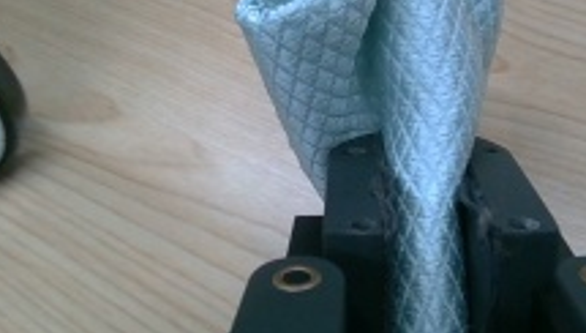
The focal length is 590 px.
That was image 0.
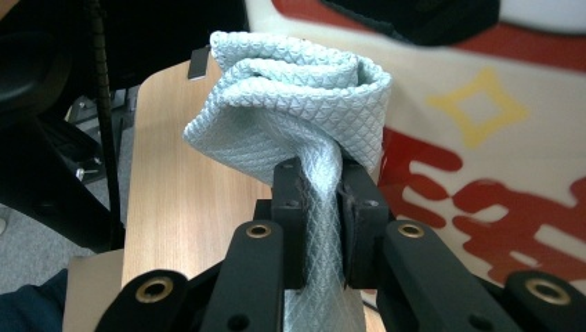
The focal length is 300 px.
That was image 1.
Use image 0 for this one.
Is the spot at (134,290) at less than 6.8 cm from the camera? Nope
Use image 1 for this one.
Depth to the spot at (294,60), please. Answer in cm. Around 8.6 cm
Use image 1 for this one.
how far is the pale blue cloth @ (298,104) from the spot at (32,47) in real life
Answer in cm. Around 24.6 cm
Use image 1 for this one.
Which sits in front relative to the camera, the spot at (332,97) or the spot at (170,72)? The spot at (332,97)
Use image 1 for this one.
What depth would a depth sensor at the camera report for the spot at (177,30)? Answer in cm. Around 103.4 cm
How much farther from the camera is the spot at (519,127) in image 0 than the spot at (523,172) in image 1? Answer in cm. 6.7 cm
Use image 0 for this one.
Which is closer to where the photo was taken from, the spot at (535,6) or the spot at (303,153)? The spot at (303,153)
